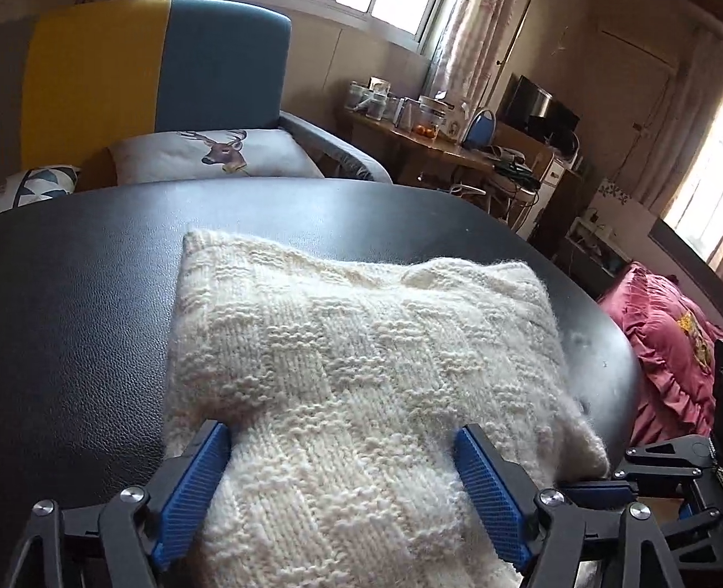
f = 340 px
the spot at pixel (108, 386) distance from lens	0.149 m
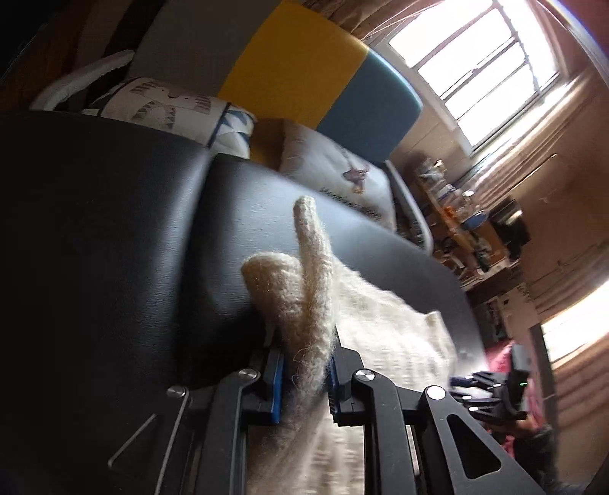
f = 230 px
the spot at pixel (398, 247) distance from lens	0.490 m
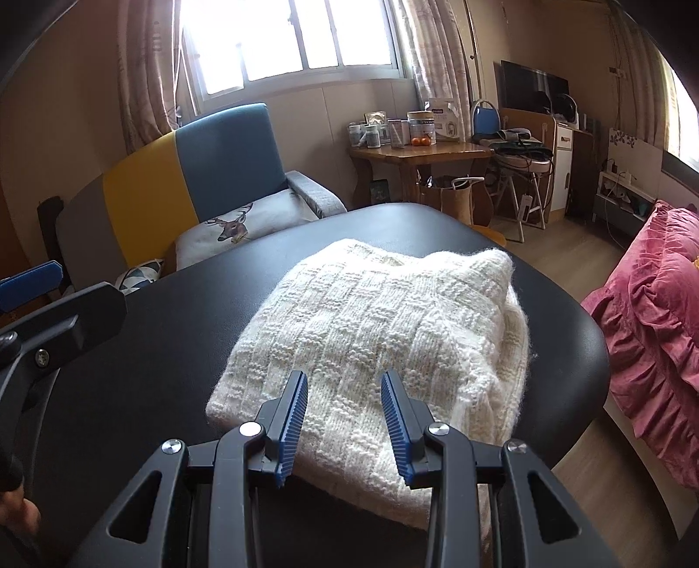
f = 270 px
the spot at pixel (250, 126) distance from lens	0.811 m
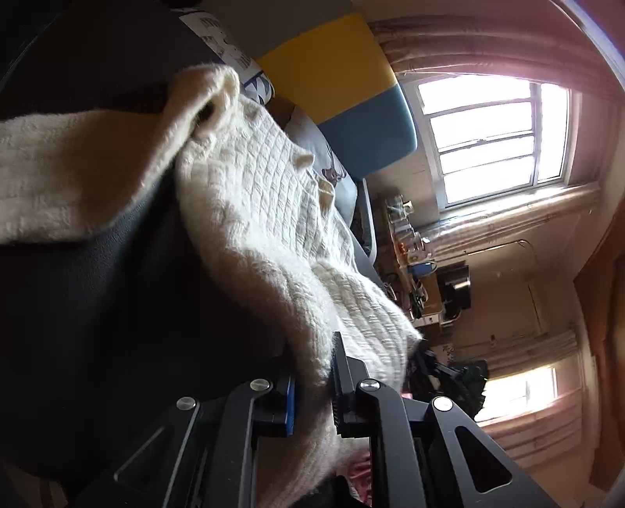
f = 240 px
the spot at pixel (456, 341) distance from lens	2.593 m
